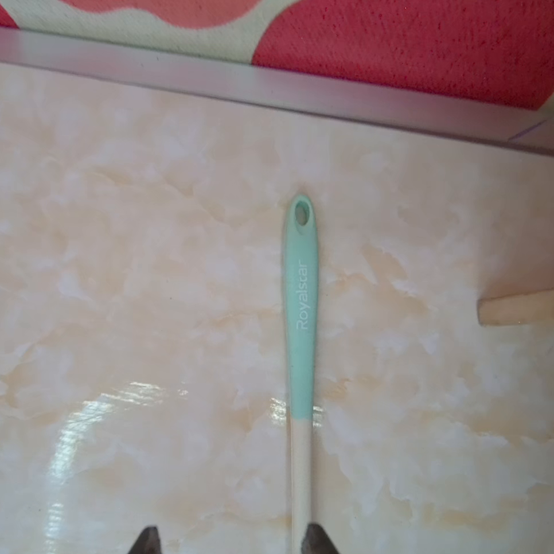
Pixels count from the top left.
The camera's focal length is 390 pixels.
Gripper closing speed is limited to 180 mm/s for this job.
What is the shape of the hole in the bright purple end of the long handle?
The end is mint green; its hole is oval.

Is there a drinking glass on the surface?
No, there isn't.

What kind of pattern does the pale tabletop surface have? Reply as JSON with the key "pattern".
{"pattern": "marbled"}

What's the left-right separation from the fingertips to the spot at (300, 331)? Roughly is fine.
Right by 0.04 metres

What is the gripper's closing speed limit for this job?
The gripper's closing speed limit is 180 mm/s.

